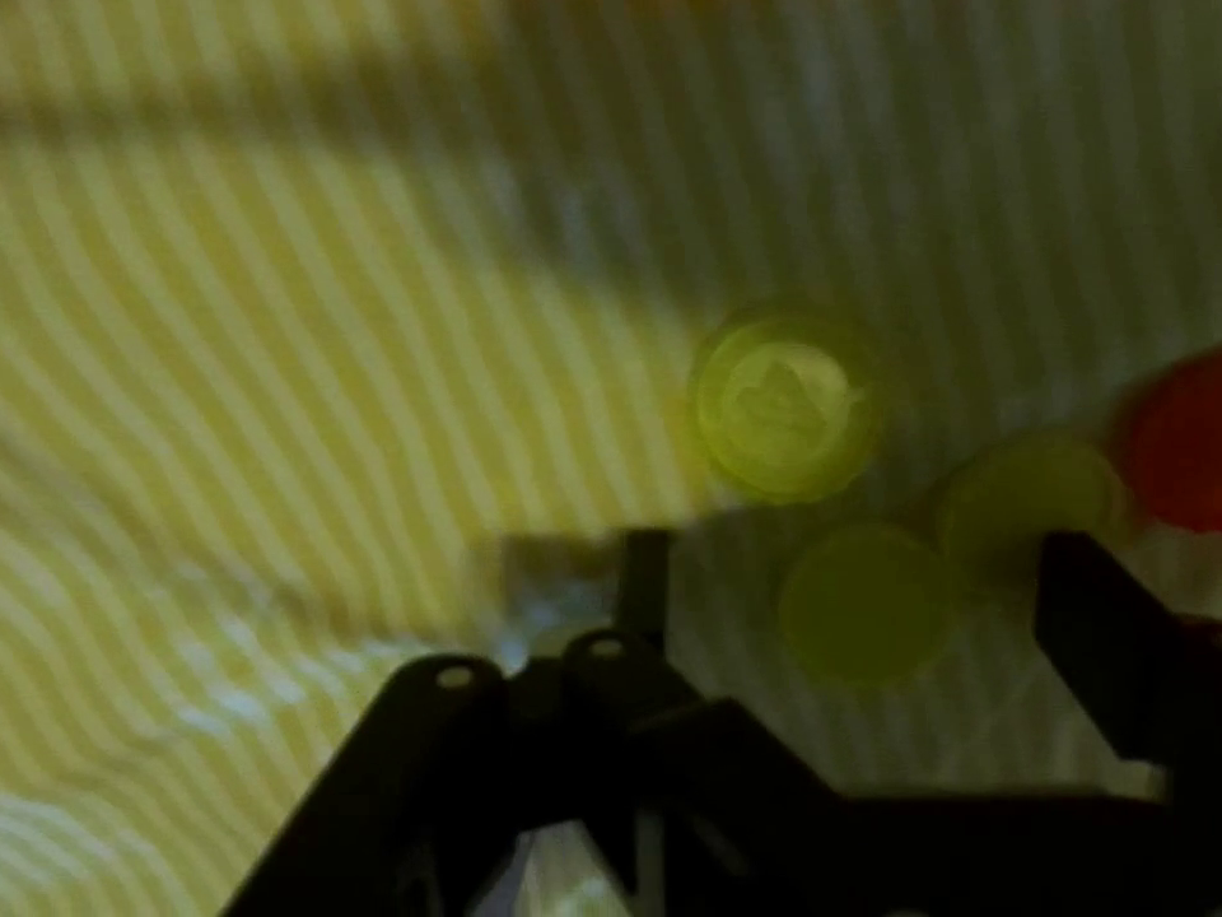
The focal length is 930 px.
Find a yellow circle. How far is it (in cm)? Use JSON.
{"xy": [868, 606], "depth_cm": 16.3}
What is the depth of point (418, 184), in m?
0.14
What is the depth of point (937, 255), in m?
0.14
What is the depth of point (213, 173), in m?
0.14
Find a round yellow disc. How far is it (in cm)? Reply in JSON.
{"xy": [1038, 485], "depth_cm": 15.3}
